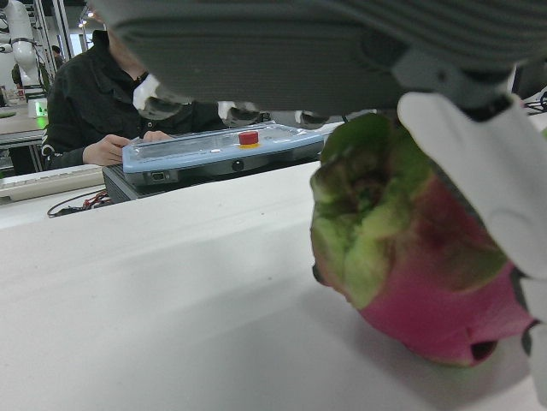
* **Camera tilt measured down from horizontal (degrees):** 20°
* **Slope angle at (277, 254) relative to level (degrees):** 0°
